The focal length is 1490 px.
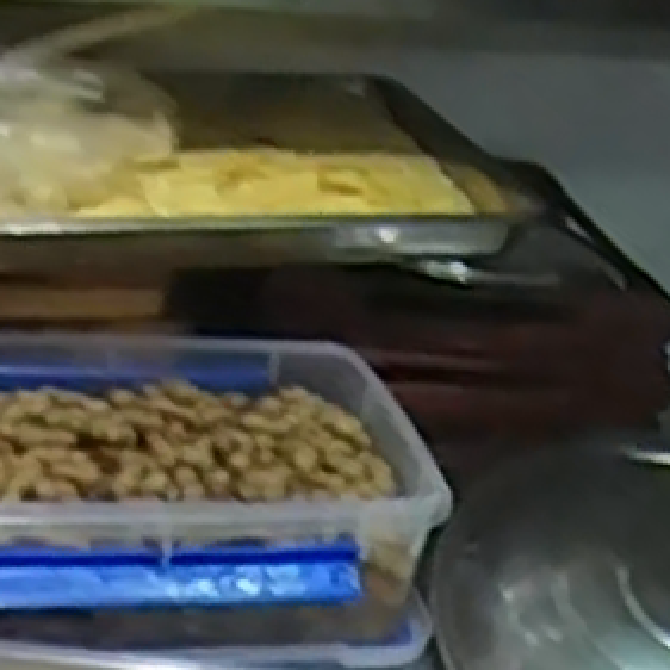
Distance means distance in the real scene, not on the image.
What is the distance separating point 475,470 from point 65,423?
0.32 m

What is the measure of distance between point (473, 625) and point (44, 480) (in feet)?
0.93

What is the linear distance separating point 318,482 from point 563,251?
1.485 ft

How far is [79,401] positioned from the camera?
100.7 centimetres

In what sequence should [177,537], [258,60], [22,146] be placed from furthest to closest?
1. [258,60]
2. [22,146]
3. [177,537]

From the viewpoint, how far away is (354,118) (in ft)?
4.00

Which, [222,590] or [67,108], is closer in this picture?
[222,590]

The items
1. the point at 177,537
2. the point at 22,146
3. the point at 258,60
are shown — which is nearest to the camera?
the point at 177,537

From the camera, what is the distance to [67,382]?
40.47 inches

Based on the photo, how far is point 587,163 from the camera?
1.56 metres

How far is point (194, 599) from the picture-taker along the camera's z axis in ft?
2.82

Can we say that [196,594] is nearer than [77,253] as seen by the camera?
Yes

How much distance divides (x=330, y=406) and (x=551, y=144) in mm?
596

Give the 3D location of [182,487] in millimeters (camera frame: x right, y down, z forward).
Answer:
(-95, 94, 929)

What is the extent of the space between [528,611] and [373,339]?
21.9 centimetres

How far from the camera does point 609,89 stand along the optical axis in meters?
1.51

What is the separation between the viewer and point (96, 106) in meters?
1.02

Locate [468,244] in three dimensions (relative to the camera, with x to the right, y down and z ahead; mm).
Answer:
(93, -64, 1051)

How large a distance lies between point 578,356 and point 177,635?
0.41 meters

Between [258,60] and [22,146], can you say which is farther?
[258,60]

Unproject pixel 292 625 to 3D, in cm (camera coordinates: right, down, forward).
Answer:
(-2.6, 17.1, 89.2)

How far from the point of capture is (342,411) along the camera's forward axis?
1.04 m

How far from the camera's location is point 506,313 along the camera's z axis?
112.3 centimetres
